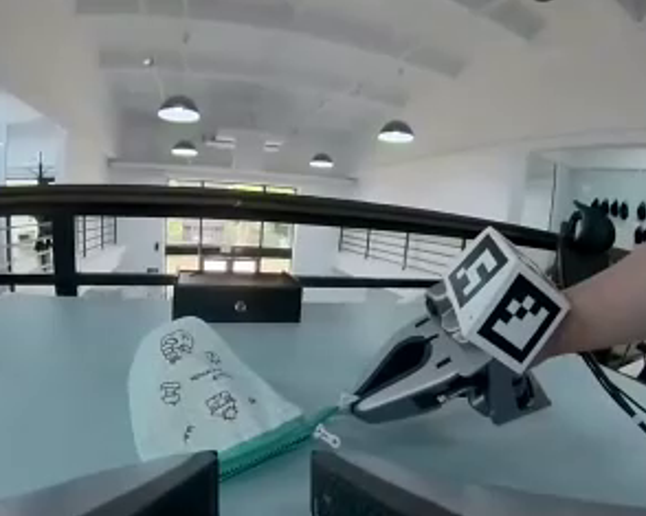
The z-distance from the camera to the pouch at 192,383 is 27 cm.
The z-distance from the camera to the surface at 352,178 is 716 cm.
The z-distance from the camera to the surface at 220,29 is 390 cm.
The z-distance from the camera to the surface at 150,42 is 388 cm.
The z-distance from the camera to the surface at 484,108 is 494 cm.
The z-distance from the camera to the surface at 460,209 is 539 cm.
